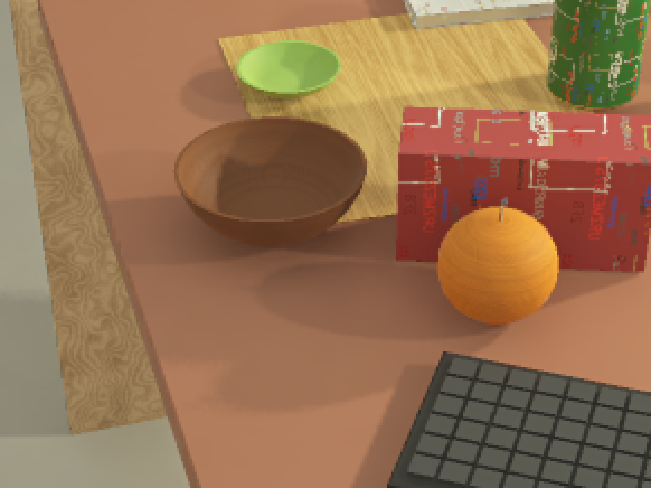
### At what distance from the camera does the box located at (531, 175) appear? Tell me briefly.
Roughly 109.6 cm.

### At what distance from the camera does the bowl located at (289, 68) appear? Tell me briefly.
Roughly 136.7 cm.

### At what distance from the camera does the surface at (571, 480) appear? Tell me briefly.
Roughly 94.8 cm.

### At what distance from the camera does the surface at (247, 3) appear? Tell me briefly.
Roughly 147.6 cm.

### At what distance from the camera does the surface at (600, 86) appear? Tell me briefly.
Roughly 129.5 cm.

### At what distance from the camera does the surface at (374, 115) appear? Tell me briefly.
Roughly 131.1 cm.

### how far between the box located at (531, 175) and the bowl located at (289, 68)
Tell me briefly.
33.5 cm or so.

